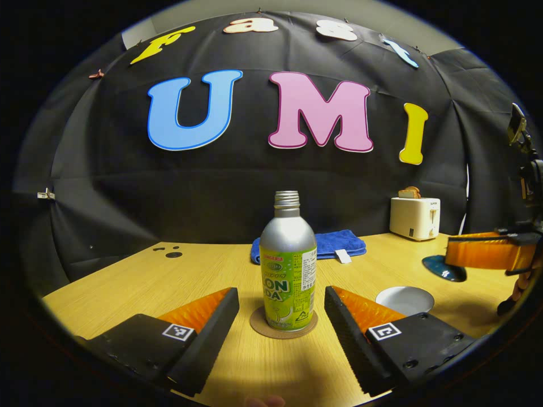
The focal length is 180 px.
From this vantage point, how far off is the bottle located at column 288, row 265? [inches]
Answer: About 6.2 inches from the camera.
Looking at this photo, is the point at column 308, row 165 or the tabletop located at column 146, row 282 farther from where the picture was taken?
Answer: The point at column 308, row 165, it's more distant.
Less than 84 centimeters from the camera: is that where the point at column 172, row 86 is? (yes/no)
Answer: Yes
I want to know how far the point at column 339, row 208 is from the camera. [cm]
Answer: Its depth is about 56.4 centimeters.
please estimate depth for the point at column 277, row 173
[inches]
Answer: That's 20.8 inches.
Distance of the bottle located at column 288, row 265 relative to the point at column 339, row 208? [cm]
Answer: About 45.9 centimeters, straight-line.
